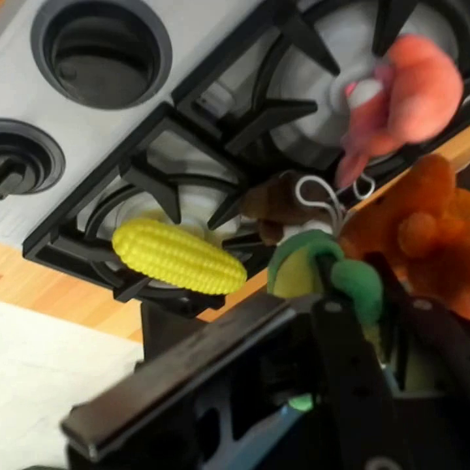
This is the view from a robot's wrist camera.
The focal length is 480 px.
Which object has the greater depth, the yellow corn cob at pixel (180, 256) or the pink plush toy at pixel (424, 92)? The yellow corn cob is the more distant one.
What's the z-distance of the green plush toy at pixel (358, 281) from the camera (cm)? That's 14.0 centimetres.
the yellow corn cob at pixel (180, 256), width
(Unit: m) That'd be about 0.034 metres.
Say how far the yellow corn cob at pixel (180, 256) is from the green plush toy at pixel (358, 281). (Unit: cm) Approximately 16.6 centimetres.
